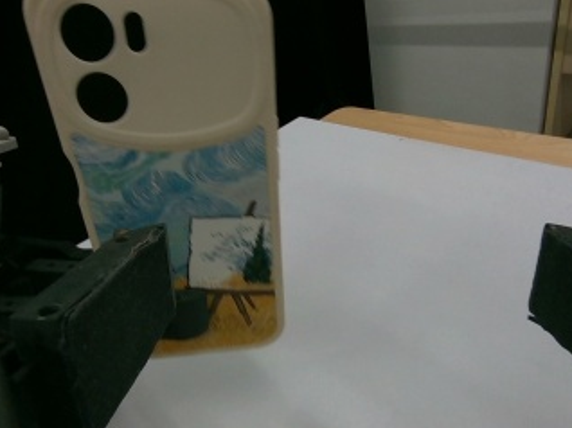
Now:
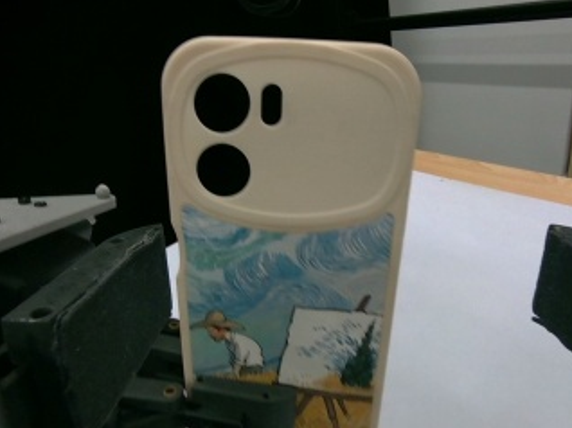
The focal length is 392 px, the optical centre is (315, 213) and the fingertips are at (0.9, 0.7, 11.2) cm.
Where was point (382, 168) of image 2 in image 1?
[246, 85]
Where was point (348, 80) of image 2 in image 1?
[197, 2]
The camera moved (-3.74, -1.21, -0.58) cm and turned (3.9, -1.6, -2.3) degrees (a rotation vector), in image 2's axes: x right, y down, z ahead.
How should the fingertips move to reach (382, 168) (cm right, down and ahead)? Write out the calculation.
Match in image 1: (246, 85)
Lens distortion: small
With the camera's turn undone = (246, 85) rotated by (-3.9, 1.6, 2.3) degrees = (263, 112)
Shift in x = 263 − 382 = -119 px
Pixels from centre = 263 − 315 = -52 px
Depth = (focal length × move right − pixels from centre × move ahead) / shift = (392 × (-3.74) − (-52) × (-0.58)) / (-119) = (-1466.08 − 30.16) / (-119) = -1496.24 / (-119) = 12.6 cm
Right of the camera = (x − centre x) × depth / focal length = (382 − 315) × 12.6 / 392 = 2.2 cm
Down from the camera = (y − centre y) × depth / focal length = (168 − 213) × 12.6 / 392 = -1.4 cm
From the fingertips = (right, down, depth) − fingertips = (2.2, -1.4, 12.6) − (0.9, 0.7, 11.2) = (1.3, -2.1, 1.4) cm
Between the fingers? no
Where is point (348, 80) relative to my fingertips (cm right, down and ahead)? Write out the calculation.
Match in image 1: (197, 2)
Lens distortion: small
With the camera's turn undone = (197, 2) rotated by (-3.9, 1.6, 2.3) degrees = (220, 33)
Shift in x = 220 − 348 = -128 px
Pixels from centre = 220 − 315 = -95 px
Depth = (focal length × move right − pixels from centre × move ahead) / shift = (392 × (-3.74) − (-95) × (-0.58)) / (-128) = (-1466.08 − 55.1) / (-128) = -1521.18 / (-128) = 11.9 cm
Right of the camera = (x − centre x) × depth / focal length = (348 − 315) × 11.9 / 392 = 1.0 cm
Down from the camera = (y − centre y) × depth / focal length = (80 − 213) × 11.9 / 392 = -4.0 cm
From the fingertips = (right, down, depth) − fingertips = (1.0, -4.0, 11.9) − (0.9, 0.7, 11.2) = (0.1, -4.7, 0.7) cm
Between the fingers? no
